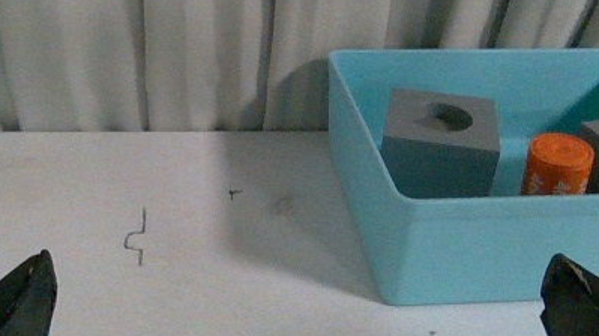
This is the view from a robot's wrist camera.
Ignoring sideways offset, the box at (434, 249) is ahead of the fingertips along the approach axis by 22.7 cm.
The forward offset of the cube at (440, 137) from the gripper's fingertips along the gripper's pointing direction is 33.0 cm.
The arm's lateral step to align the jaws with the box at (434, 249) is 12.5 cm right.
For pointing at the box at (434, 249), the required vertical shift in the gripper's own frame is down.
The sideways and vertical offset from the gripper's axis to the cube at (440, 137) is 15.6 cm right and 16.8 cm down.
